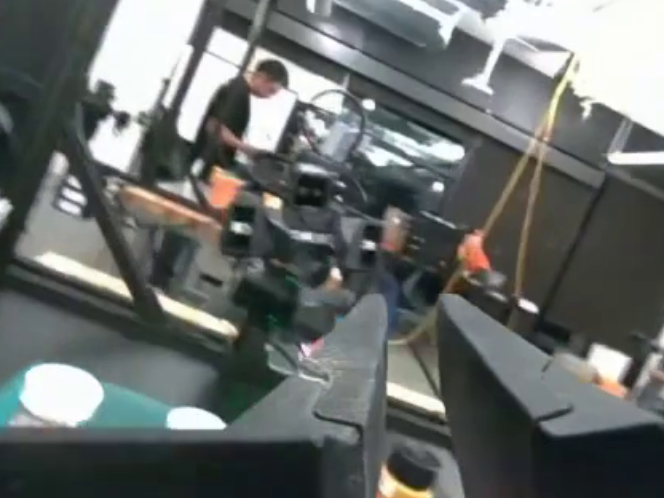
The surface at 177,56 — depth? 3317 mm
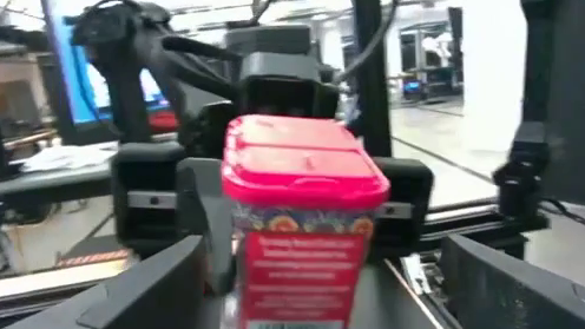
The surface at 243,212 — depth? 102 mm
